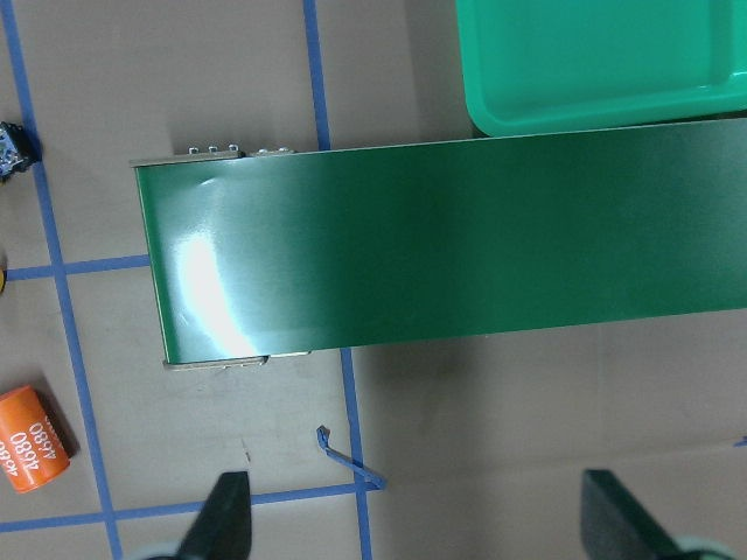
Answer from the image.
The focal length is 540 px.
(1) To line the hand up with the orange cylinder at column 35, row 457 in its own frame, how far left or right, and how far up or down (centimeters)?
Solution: Left: 30.2 centimeters, down: 12.2 centimeters.
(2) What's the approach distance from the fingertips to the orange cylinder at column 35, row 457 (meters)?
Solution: 0.285 meters.
